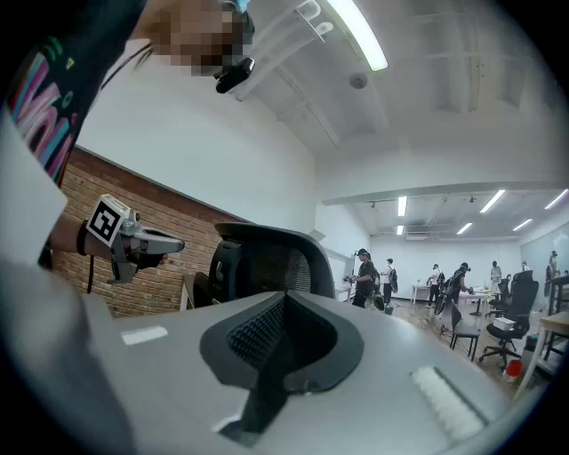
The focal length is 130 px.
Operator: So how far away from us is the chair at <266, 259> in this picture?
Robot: The depth is 0.8 ft.
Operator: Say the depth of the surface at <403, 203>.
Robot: Maybe 8.0 ft.
